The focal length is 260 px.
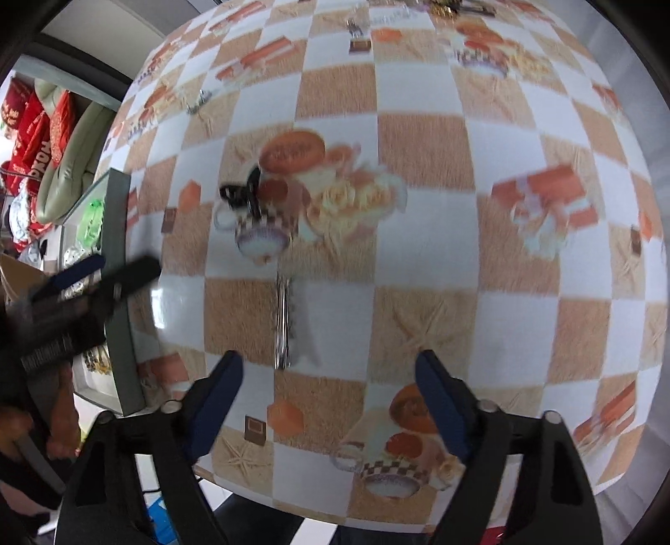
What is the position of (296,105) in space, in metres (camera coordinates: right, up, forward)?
(-0.027, 0.151, 0.175)

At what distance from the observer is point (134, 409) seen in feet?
0.658

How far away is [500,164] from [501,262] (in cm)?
7.0

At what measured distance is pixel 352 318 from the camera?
0.162 meters

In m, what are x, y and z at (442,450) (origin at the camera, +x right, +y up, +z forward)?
(0.080, -0.115, 0.142)

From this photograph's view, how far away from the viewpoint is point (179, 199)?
20.6 cm

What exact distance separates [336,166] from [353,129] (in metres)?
0.033

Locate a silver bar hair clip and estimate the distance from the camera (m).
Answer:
(283,323), 0.173 m

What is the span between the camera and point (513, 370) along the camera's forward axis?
132 mm

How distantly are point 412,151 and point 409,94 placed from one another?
56 millimetres

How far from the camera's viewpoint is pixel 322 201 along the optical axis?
6.61 inches

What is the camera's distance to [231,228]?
0.187m

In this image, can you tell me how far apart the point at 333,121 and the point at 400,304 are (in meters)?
0.142

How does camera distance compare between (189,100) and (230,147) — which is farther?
(189,100)

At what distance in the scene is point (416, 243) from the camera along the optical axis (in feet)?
0.498

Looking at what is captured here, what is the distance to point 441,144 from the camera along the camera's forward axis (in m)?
0.147

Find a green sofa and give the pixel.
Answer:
[71, 168]

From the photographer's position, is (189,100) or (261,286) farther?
(189,100)

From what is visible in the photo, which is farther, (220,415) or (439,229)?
(439,229)
